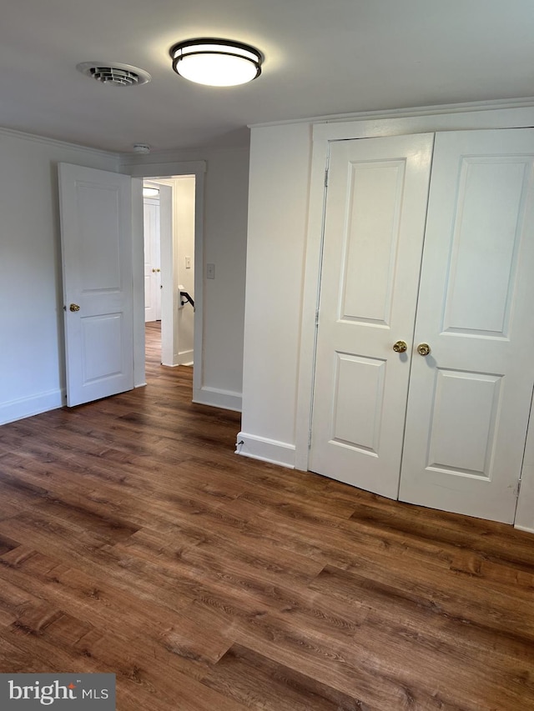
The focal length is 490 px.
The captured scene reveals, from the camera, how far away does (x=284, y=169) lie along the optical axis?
120 inches

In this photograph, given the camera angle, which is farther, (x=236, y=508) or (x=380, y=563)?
(x=236, y=508)

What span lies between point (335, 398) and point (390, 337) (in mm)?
542

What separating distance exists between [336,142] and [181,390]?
2986 mm

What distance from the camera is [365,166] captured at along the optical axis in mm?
2771

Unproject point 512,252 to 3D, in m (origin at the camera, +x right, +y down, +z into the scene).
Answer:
(1.26, -0.53, 2.49)

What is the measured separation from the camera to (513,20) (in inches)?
65.7

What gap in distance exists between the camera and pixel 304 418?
3213 mm

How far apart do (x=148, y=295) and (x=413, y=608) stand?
8276 mm

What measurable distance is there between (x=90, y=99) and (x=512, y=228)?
94.5 inches

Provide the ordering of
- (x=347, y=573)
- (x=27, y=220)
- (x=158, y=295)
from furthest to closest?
(x=158, y=295) → (x=27, y=220) → (x=347, y=573)

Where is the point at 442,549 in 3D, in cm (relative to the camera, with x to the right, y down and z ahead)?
(89, 98, 246)

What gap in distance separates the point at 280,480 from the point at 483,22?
253 cm

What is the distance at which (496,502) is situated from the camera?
2717 millimetres

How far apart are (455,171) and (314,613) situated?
7.35 ft

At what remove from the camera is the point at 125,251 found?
15.3 ft

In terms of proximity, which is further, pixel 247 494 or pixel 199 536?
pixel 247 494

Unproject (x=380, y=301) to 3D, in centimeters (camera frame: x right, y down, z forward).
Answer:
(66, -32, 284)

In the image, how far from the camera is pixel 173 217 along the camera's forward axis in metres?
5.60

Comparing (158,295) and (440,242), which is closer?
(440,242)

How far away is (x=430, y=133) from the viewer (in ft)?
8.39

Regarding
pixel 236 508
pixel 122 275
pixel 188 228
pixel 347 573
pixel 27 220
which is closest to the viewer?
pixel 347 573

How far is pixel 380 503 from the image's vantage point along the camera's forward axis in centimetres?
290
